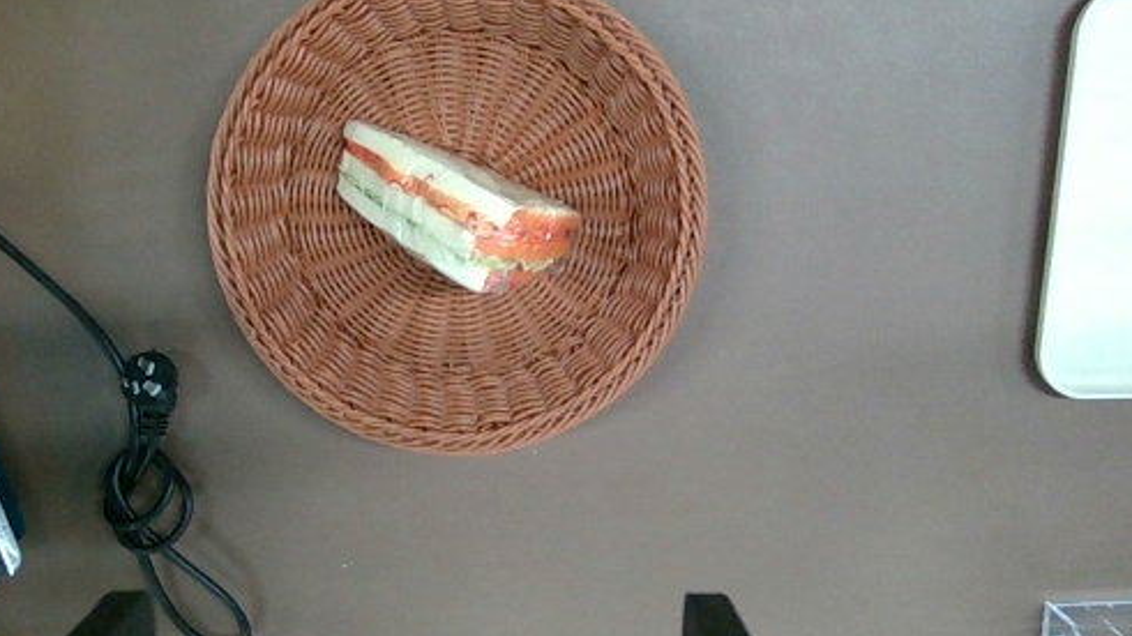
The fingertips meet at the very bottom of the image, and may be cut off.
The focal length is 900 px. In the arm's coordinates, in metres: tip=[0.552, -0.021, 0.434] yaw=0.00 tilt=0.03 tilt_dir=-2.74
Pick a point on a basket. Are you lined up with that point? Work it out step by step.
Basket: pixel (459, 360)
Going straight down, the gripper lands at: (486, 288)
Error right in the picture ≈ -0.018 m
Error up in the picture ≈ -0.048 m
Picture right, in the arm's axes = (cos(yaw), sin(yaw)) = (cos(0.00), sin(0.00)) = (1.000, 0.000)
Picture up, in the arm's axes = (-sin(yaw), cos(yaw)) = (0.000, 1.000)
Move = error right × picture right + error up × picture up = -0.018 × (1.000, 0.000) + (-0.048) × (0.000, 1.000) = (-0.018, -0.048) m
Goal = tip + move = (0.552, -0.021) + (-0.018, -0.048) = (0.534, -0.069) m
Distance to move = √((-0.018)² + (-0.048)²) = 0.051 m
Lined up (within 0.02 m)? 0.051 ≥ 0.02, so no
